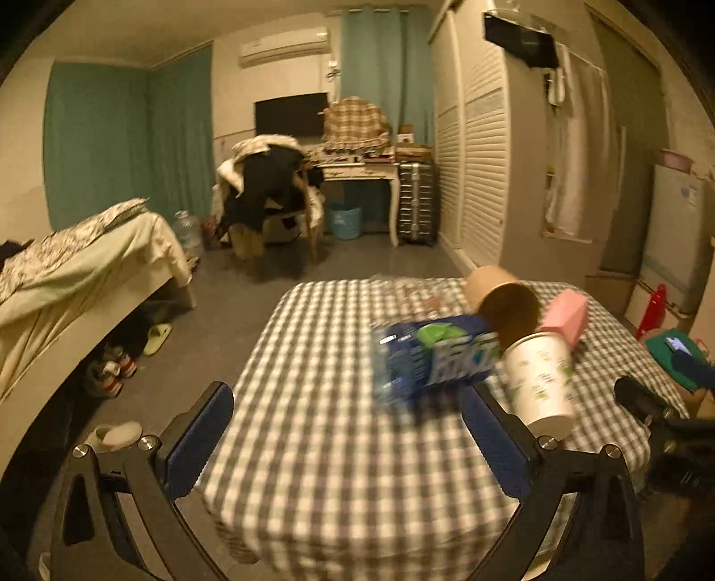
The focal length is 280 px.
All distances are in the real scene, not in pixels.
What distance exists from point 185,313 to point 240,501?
4.958 feet

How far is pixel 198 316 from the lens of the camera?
1358 millimetres

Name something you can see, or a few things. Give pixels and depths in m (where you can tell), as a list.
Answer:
- checkered table (339, 447): 0.196 m
- bed (75, 277)
- blue tissue pack (435, 357): 0.207 m
- pink box (565, 317): 0.241 m
- brown paper cup (502, 304): 0.312 m

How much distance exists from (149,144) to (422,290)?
12.151 feet

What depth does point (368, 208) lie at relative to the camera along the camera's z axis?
242.6cm

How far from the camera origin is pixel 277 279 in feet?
5.703

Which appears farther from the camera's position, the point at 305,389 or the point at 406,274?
the point at 406,274

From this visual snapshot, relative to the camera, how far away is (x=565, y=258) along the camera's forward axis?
1.029 meters

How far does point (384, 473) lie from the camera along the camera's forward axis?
0.173 meters

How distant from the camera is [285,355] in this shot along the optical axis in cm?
29.9

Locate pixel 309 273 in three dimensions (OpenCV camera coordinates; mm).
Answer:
(-252, -213, 1793)

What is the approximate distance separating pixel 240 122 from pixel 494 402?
302.8cm

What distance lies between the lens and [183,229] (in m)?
2.112

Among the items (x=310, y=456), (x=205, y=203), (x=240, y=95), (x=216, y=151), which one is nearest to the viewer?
(x=310, y=456)

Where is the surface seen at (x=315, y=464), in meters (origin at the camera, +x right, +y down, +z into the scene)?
(-0.024, 0.119, 0.183)

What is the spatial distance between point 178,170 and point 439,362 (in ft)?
11.367

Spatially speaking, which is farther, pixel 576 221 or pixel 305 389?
pixel 576 221

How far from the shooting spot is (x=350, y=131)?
79.79 inches
